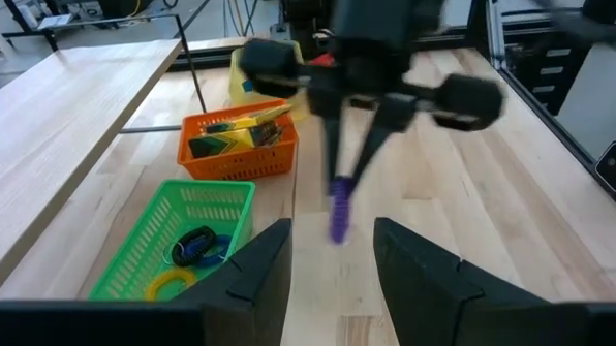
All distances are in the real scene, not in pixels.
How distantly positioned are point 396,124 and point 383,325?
0.599 feet

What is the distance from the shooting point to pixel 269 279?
0.068 m

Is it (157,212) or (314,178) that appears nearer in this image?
(157,212)

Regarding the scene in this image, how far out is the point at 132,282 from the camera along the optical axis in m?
0.323

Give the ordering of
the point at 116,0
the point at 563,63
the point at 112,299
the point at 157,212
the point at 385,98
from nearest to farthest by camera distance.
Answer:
the point at 385,98 → the point at 112,299 → the point at 157,212 → the point at 563,63 → the point at 116,0

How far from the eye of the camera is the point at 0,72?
118.77 inches

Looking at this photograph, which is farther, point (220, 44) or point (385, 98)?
point (220, 44)

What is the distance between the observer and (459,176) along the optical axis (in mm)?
429

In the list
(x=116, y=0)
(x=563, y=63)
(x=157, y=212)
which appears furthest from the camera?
(x=116, y=0)

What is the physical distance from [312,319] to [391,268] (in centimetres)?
24.4

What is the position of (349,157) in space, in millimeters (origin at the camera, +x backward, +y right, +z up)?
(-465, 58, 22)

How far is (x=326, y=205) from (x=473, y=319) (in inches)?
14.03

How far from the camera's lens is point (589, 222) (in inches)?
14.19

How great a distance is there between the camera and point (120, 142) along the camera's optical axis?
55.5cm

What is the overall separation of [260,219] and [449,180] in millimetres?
241

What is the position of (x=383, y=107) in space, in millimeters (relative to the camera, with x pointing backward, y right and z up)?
(-231, 52, 45)

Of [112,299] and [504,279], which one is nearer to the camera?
[112,299]

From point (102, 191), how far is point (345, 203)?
0.387 meters

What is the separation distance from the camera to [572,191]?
394 millimetres

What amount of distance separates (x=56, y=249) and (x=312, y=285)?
31.4 centimetres

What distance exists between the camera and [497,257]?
0.339 m

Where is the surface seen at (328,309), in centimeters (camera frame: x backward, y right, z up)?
(-31.5, 1.9, -12.8)

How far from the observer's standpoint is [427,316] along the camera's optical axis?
0.072m
